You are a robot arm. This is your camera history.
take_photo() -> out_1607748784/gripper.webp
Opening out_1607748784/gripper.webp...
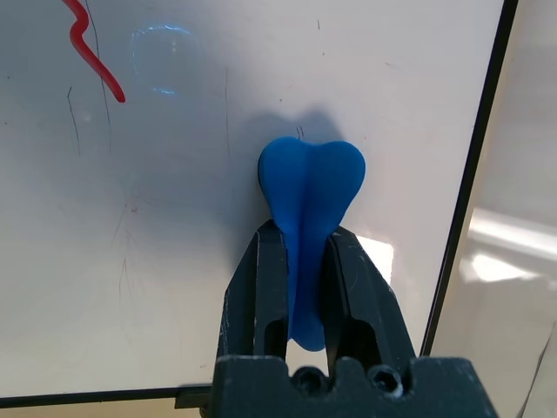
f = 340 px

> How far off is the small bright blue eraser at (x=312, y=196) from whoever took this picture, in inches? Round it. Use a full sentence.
The z-distance from the camera to the small bright blue eraser at (x=312, y=196) is 4 in.
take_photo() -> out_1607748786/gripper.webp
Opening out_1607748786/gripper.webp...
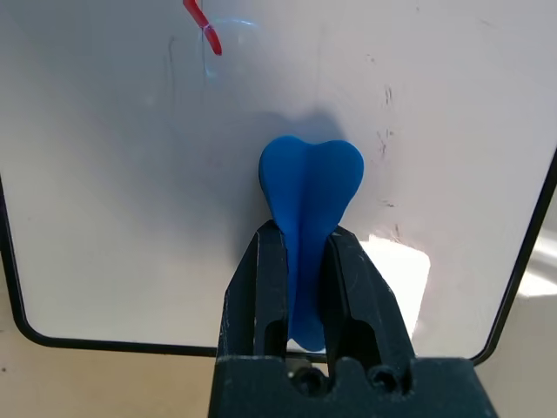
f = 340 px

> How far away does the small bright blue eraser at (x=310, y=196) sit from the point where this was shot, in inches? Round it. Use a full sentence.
By my estimate, the small bright blue eraser at (x=310, y=196) is 4 in from the camera.
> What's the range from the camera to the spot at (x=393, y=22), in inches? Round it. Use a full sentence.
The photo places the spot at (x=393, y=22) at a depth of 5 in.
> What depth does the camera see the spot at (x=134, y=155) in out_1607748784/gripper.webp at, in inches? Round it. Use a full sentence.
The camera depth at the spot at (x=134, y=155) in out_1607748784/gripper.webp is 5 in.
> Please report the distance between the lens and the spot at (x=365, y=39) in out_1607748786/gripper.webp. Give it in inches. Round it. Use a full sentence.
The range from the camera to the spot at (x=365, y=39) in out_1607748786/gripper.webp is 5 in.
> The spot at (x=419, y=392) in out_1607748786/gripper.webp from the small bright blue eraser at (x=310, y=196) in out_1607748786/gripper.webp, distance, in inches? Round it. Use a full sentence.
The 3D distance between the spot at (x=419, y=392) in out_1607748786/gripper.webp and the small bright blue eraser at (x=310, y=196) in out_1607748786/gripper.webp comes to 3 in.
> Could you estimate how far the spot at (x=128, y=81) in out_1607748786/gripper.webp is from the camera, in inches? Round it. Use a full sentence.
The distance from the camera to the spot at (x=128, y=81) in out_1607748786/gripper.webp is 5 in.
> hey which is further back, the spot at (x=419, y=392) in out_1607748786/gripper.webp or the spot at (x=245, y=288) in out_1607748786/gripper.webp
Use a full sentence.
Of the spot at (x=419, y=392) in out_1607748786/gripper.webp and the spot at (x=245, y=288) in out_1607748786/gripper.webp, the one sitting further away is the spot at (x=245, y=288) in out_1607748786/gripper.webp.
